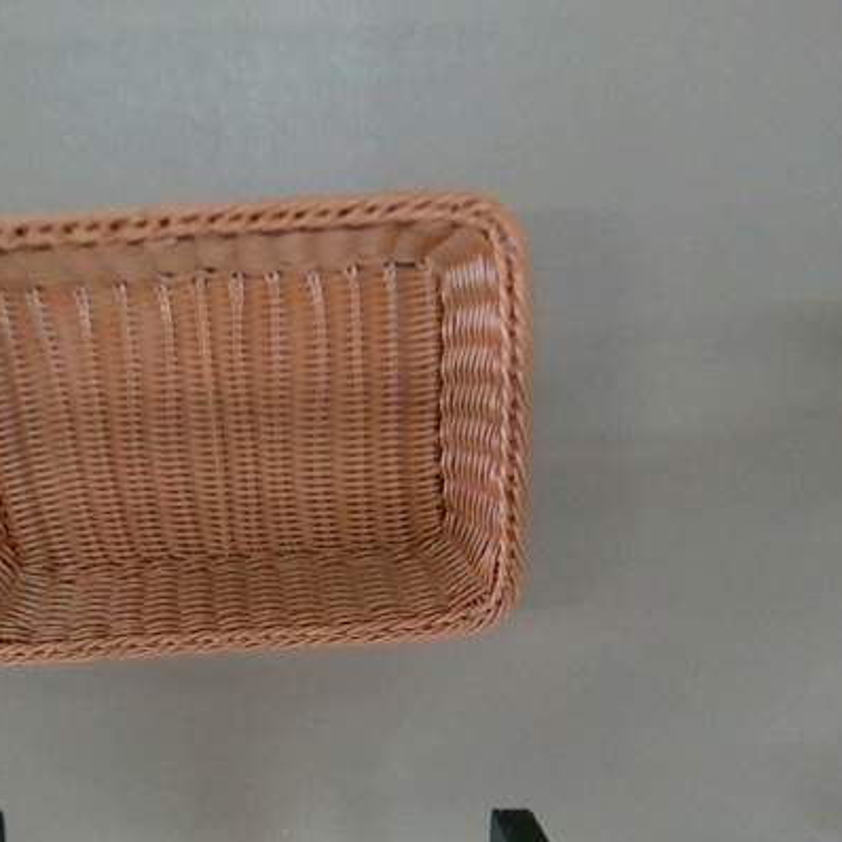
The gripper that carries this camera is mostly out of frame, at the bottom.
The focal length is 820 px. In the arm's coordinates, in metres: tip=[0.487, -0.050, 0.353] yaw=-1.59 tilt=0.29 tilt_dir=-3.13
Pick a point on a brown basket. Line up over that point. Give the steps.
Brown basket: pixel (180, 428)
Where the gripper would land: (277, 403)
Offset right in the picture ≈ -0.059 m
Offset up in the picture ≈ -0.014 m
Picture right, in the arm's axes = (cos(yaw), sin(yaw)) = (cos(-1.59), sin(-1.59)) = (-0.019, -1.000)
Picture up, in the arm's axes = (-sin(yaw), cos(yaw)) = (1.000, -0.019)
Move = offset right * picture right + offset up * picture up = -0.059 * (-0.019, -1.000) + (-0.014) * (1.000, -0.019) = (-0.013, 0.059) m
Goal = tip + move = (0.487, -0.050) + (-0.013, 0.059) = (0.474, 0.009) m
Distance to move = sqrt((-0.013)^2 + 0.059^2) = 0.060 m
Lined up to begin with (within 0.02 m)? 0.060 >= 0.02, so no
